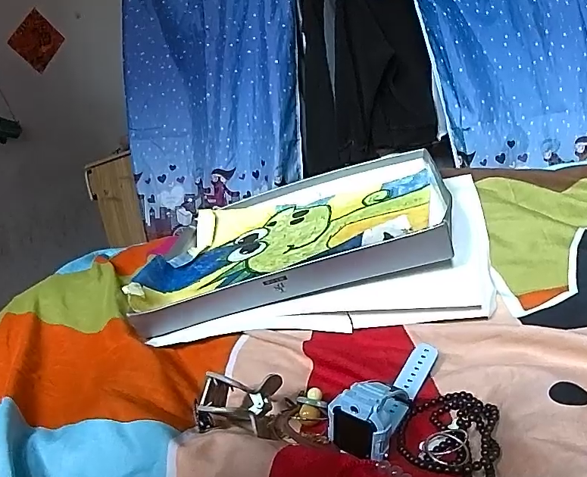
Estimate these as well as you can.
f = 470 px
Operator: What depth would a depth sensor at the camera report for the shallow grey box seen at [297, 285]?
Robot: 17.0 inches.
Operator: Along the optical axis, what's the offset from the light-blue watch seen at [373, 416] to the spot at pixel [384, 87]?
Robot: 38.7 inches.
Operator: How far away does the spot at pixel [235, 86] sit from the point where this was shot?
Robot: 52.6 inches.
Operator: Give the depth of the spot at pixel [114, 328] relative to the camera.
Robot: 20.3 inches.
Operator: Tell me which of the spot at pixel [450, 52] and the spot at pixel [567, 259] sits nearer to the lens.
Robot: The spot at pixel [567, 259].
Operator: Tell me the distance from the viewpoint to the spot at pixel [362, 471].
Robot: 9.3 inches.
Operator: What distance separates the spot at pixel [525, 137] from the camera?
Robot: 43.5 inches.
Operator: For the log: distance between the light-blue watch seen at [373, 416] and the shallow grey box seen at [297, 285]?
Robot: 7.4 inches.
